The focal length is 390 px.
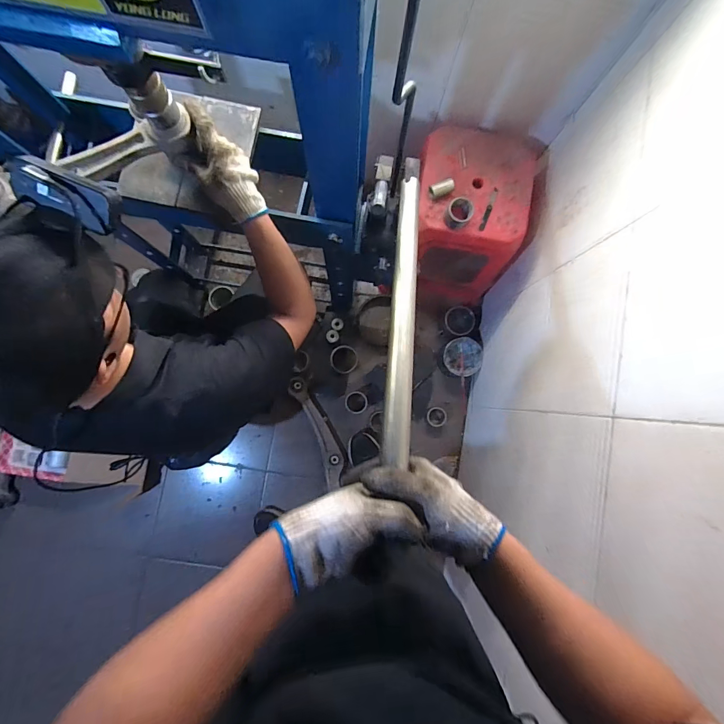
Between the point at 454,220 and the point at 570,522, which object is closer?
the point at 570,522

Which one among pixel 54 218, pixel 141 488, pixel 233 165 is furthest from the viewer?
pixel 141 488

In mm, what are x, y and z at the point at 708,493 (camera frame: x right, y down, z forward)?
(372, 141, 416)

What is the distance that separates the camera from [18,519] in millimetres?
1217

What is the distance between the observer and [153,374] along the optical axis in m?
0.57

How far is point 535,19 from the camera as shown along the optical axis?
2.418 feet

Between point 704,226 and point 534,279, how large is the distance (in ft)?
1.50

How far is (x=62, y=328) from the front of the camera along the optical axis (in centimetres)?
39.7

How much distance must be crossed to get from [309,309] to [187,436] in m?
0.42

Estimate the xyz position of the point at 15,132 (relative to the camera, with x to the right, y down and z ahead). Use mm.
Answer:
(-942, -623, 1052)

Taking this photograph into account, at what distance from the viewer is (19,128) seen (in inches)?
41.69

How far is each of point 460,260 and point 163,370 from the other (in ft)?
3.13

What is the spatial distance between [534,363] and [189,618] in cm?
78.1

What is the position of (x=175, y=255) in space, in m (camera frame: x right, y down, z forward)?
(-0.581, -0.332, 1.207)

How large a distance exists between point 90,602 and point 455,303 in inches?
59.55

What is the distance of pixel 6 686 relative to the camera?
48.14 inches

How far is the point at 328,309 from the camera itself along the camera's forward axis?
1.24 metres

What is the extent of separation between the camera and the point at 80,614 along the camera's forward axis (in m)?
1.24

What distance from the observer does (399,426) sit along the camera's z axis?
1.402ft

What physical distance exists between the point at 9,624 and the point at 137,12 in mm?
1738

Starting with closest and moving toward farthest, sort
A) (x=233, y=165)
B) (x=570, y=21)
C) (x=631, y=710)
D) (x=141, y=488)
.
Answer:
(x=631, y=710) < (x=233, y=165) < (x=570, y=21) < (x=141, y=488)

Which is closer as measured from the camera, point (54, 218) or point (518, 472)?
point (54, 218)

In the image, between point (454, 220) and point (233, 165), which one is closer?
point (233, 165)
